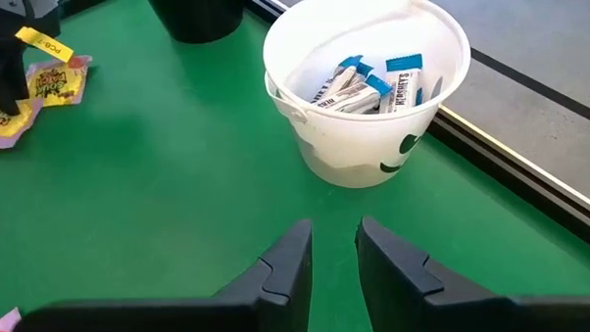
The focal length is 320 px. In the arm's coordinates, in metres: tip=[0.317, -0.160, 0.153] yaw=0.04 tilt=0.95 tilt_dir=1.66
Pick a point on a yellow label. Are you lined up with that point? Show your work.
Yellow label: pixel (28, 34)
Where the gripper would land if lowered vertically: (334, 317)
Gap right in the image ~ -0.281 m
Gap up in the image ~ 0.232 m
Image right, in the arm's axes = (cos(yaw), sin(yaw)) = (cos(0.04), sin(0.04)) = (0.999, 0.040)
Image up, in the arm's axes = (-sin(yaw), cos(yaw)) = (-0.040, 0.999)
Move = gap right * image right + gap up * image up = -0.281 * (0.999, 0.040) + 0.232 * (-0.040, 0.999) = (-0.290, 0.221) m
Goal = tip + move = (0.317, -0.160) + (-0.290, 0.221) = (0.027, 0.061) m
Length of the move = sqrt((-0.290)**2 + 0.221**2) = 0.365 m
Lined up (within 0.02 m)? 0.365 >= 0.02, so no
